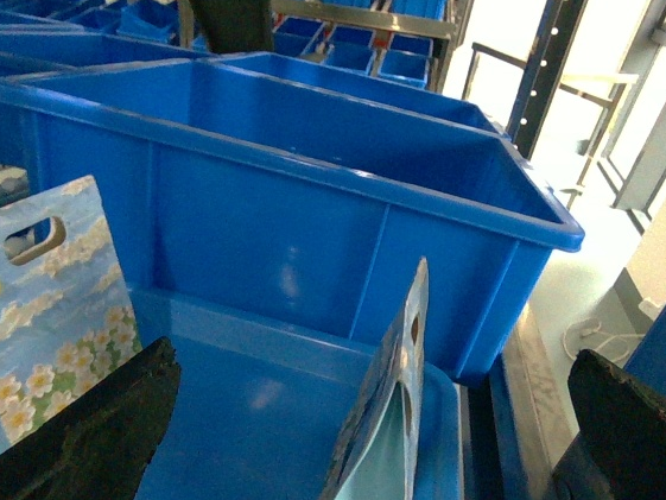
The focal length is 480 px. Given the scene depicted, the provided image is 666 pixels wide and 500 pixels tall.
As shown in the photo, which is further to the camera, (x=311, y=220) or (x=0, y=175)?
(x=0, y=175)

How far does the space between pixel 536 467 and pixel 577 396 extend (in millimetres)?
271

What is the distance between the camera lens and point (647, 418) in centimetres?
7.9

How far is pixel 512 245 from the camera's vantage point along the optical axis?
348 millimetres

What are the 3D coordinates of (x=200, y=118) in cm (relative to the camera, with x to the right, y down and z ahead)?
(-19.2, -19.0, 68.6)

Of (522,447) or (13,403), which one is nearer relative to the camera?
(13,403)

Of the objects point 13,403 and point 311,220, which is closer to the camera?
point 13,403

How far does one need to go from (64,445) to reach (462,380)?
1.288 feet

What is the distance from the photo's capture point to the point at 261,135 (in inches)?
27.32

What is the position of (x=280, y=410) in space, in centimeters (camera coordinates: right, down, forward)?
(-4.0, 12.3, 36.3)

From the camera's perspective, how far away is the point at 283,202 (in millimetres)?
359

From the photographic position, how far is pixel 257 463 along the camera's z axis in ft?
1.054

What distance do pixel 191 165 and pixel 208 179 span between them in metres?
0.016

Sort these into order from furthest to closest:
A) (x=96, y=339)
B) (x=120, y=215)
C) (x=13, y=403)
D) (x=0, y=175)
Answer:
(x=0, y=175)
(x=120, y=215)
(x=96, y=339)
(x=13, y=403)

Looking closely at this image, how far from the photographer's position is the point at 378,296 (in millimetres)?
380

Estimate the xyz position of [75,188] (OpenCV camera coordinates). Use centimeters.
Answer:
(-16.2, -3.9, 29.7)

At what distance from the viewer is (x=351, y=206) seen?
349mm

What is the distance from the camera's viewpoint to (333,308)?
39.3 cm

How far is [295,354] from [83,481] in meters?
0.339

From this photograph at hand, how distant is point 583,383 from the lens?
0.095 m

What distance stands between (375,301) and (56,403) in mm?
229

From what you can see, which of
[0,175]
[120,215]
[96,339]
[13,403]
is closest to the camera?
[13,403]
